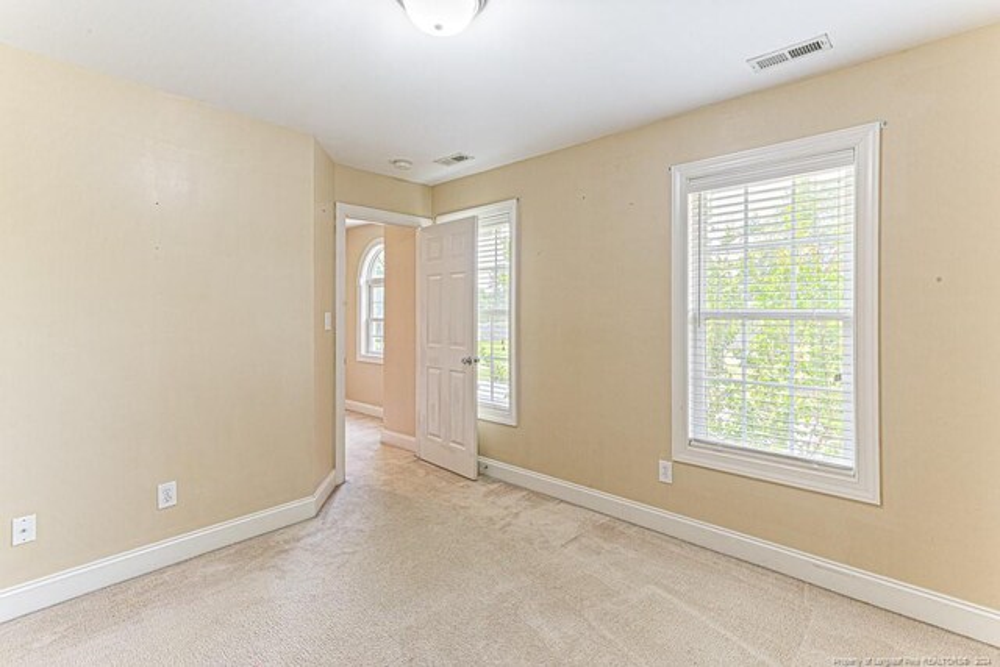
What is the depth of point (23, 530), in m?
2.137
